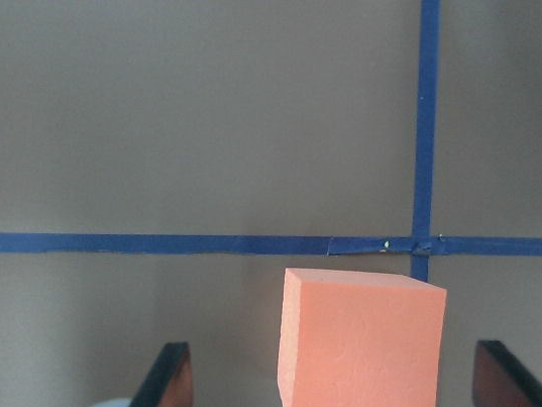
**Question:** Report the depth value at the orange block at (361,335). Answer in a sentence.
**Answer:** Looking through the camera, the orange block at (361,335) is about 19.1cm away.

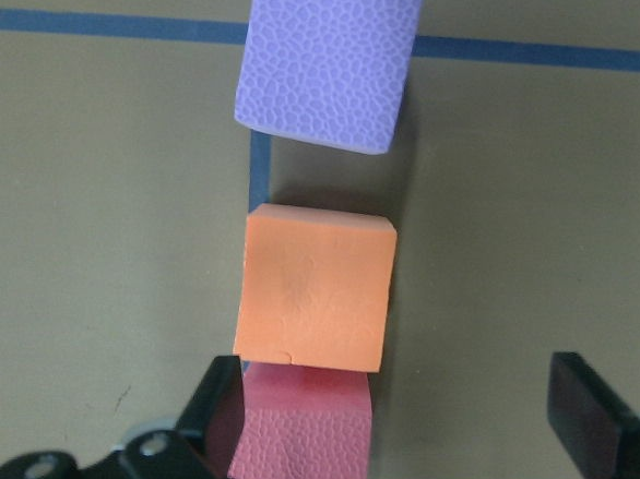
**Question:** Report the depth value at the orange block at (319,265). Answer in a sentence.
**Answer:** Looking through the camera, the orange block at (319,265) is about 20.2cm away.

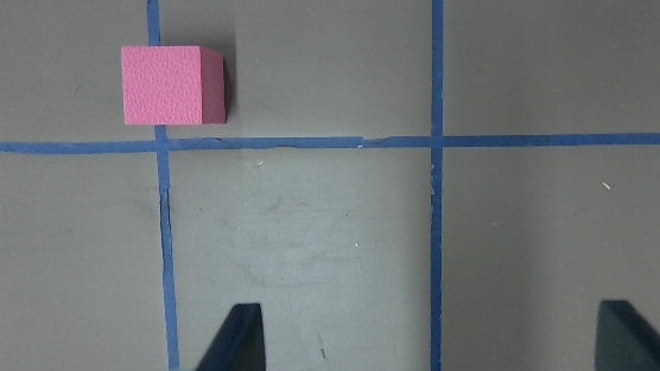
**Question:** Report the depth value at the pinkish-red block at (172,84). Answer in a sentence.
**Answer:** Looking through the camera, the pinkish-red block at (172,84) is about 42.0cm away.

